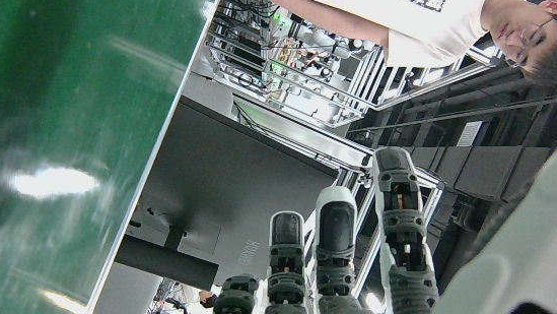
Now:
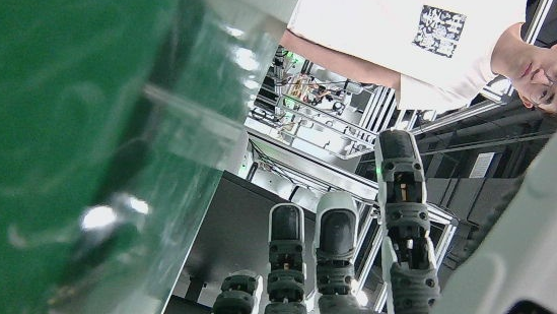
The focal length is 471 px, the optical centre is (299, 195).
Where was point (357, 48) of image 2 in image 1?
[344, 1]
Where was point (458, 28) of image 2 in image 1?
out of view
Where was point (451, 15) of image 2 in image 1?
out of view
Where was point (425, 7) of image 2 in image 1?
out of view
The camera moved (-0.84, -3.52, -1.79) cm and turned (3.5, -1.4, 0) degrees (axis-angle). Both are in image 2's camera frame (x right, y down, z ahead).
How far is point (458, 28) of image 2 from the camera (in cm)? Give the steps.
In image 1: out of view, so can't triangulate
Estimated depth ≈ 130.2 cm
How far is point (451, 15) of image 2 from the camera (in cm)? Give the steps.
In image 1: out of view, so can't triangulate
Estimated depth ≈ 128.7 cm
